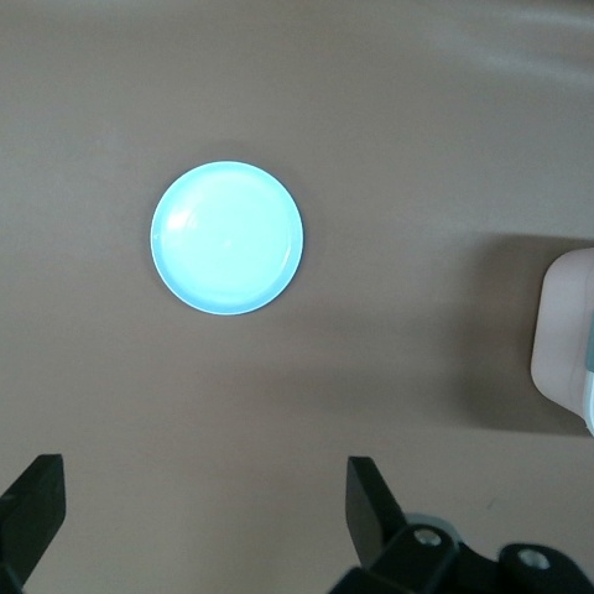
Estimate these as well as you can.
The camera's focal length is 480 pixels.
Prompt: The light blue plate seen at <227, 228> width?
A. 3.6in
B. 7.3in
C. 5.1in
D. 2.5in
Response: B

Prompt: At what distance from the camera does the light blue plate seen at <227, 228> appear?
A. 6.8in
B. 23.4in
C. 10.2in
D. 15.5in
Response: B

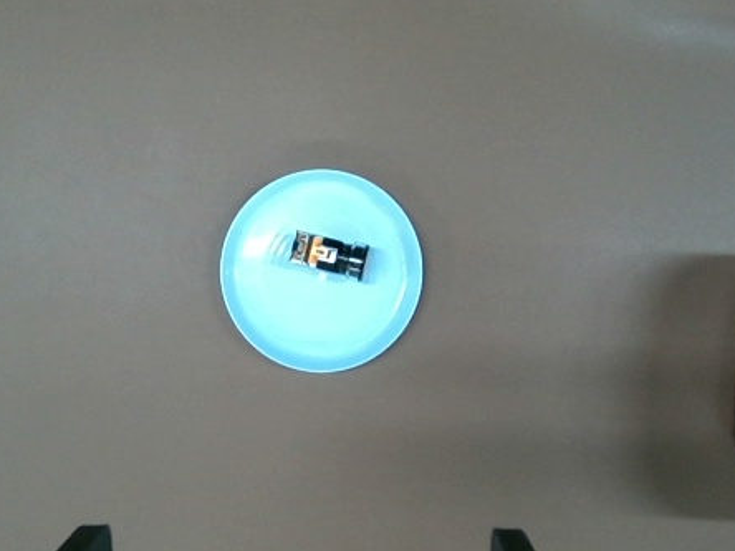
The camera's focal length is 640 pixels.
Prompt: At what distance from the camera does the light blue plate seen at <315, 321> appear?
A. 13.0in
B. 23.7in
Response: B

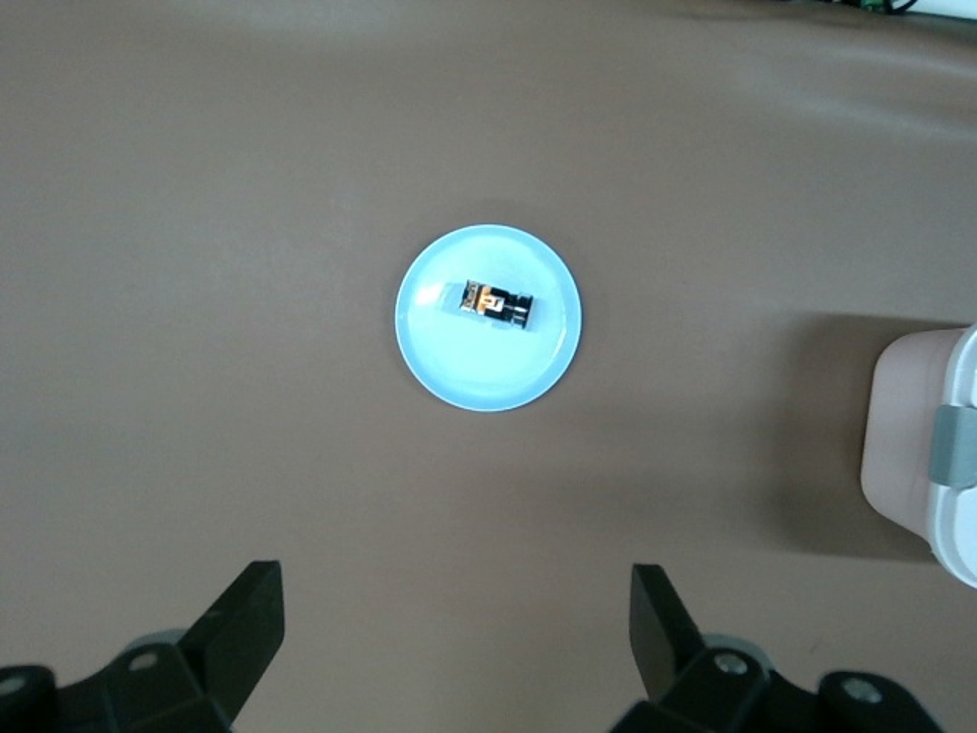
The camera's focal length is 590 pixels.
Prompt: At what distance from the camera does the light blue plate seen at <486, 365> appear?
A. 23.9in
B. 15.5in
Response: A

